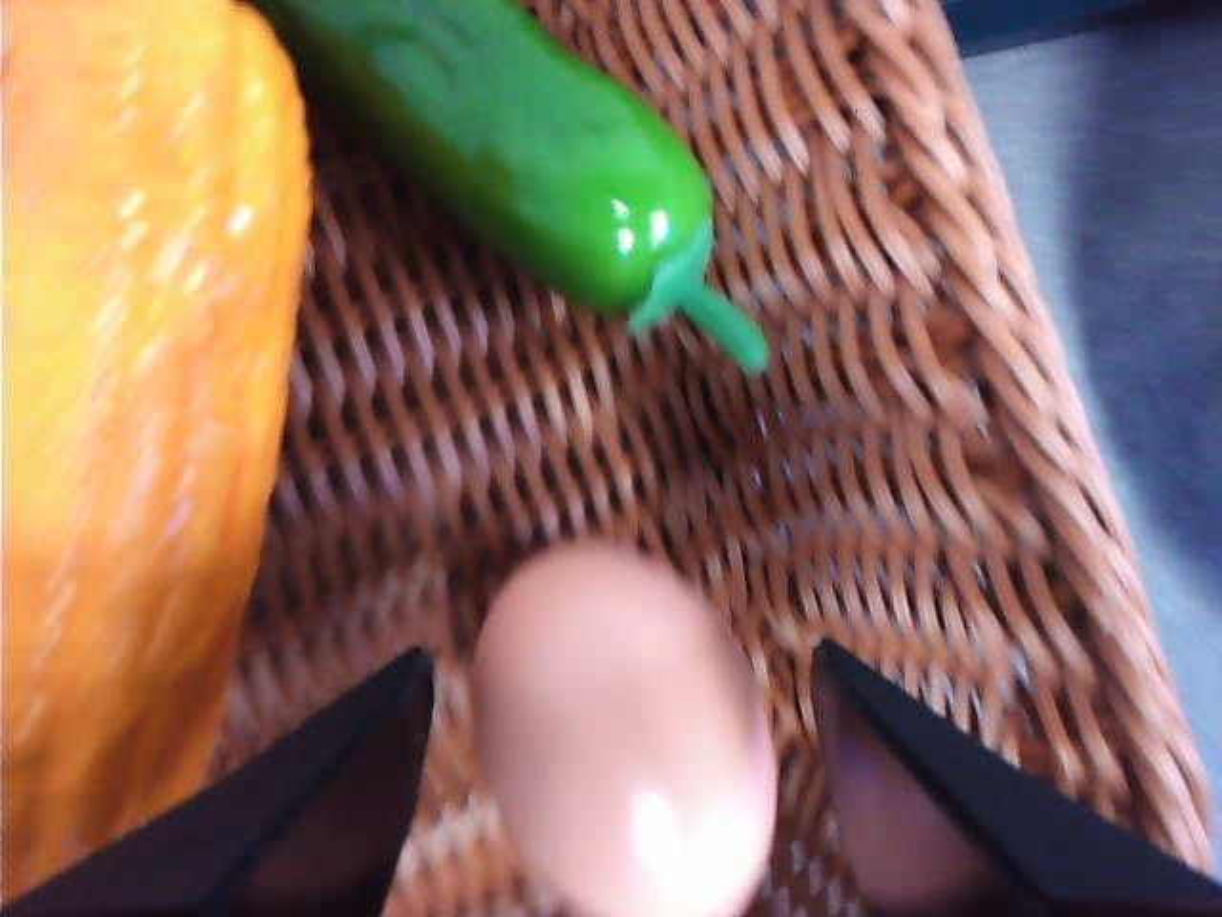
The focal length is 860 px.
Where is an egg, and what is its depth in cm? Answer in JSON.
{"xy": [625, 740], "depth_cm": 12.4}
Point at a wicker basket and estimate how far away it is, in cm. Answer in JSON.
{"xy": [898, 495], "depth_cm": 14.2}
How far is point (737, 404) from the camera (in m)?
0.159
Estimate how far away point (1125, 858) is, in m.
0.073
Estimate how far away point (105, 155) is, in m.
0.099
